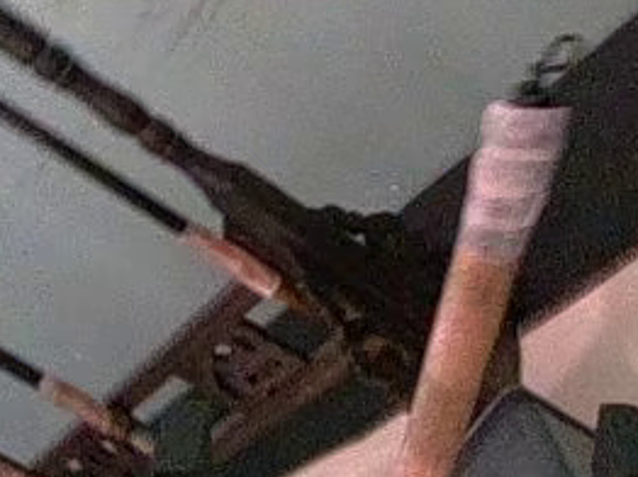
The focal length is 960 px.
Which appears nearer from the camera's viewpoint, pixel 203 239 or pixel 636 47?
pixel 203 239

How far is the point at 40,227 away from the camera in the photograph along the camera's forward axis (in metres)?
0.618

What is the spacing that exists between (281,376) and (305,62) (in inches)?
7.12

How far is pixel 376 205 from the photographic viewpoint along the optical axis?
0.555 meters

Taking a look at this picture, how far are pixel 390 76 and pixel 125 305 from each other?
0.269 metres

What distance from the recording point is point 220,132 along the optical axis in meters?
0.537

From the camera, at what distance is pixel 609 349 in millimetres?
326

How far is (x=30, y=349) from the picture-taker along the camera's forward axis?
71.0 cm

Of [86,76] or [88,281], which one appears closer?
[86,76]

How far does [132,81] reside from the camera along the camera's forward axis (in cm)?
52.2

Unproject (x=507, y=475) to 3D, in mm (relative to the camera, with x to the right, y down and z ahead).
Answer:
(50, 62, 257)

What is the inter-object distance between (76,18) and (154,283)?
20.1 centimetres

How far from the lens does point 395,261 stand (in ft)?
1.155

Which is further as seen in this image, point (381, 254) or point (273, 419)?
point (273, 419)

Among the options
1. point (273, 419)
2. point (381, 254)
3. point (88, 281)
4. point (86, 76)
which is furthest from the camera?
point (88, 281)

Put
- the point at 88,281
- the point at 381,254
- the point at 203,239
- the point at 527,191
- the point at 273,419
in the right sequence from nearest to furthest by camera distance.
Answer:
the point at 527,191, the point at 203,239, the point at 381,254, the point at 273,419, the point at 88,281

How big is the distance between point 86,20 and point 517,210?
0.368 metres

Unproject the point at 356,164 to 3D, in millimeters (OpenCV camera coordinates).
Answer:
(21, -42, 537)

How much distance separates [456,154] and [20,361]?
24.7cm

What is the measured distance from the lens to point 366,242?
35.0 centimetres

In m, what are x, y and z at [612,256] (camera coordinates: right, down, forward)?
(0.109, 0.006, 0.353)

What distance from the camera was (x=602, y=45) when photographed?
44.2 cm

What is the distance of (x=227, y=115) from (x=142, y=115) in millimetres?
221
